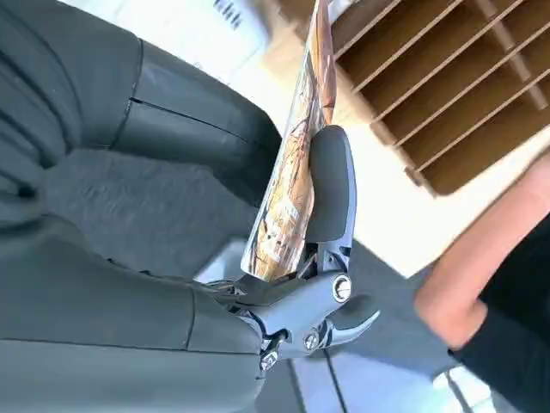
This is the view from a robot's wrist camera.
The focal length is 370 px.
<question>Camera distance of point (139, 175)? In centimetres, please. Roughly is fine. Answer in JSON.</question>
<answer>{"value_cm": 131}</answer>
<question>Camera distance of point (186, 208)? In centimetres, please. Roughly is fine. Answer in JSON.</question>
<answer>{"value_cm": 144}</answer>
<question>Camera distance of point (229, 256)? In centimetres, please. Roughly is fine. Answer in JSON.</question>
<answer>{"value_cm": 163}</answer>
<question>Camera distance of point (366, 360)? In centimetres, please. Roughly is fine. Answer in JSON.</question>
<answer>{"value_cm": 276}</answer>
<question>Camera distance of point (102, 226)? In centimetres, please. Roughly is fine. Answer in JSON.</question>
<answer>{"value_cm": 143}</answer>
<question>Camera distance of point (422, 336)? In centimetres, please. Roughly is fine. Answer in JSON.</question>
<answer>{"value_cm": 264}</answer>
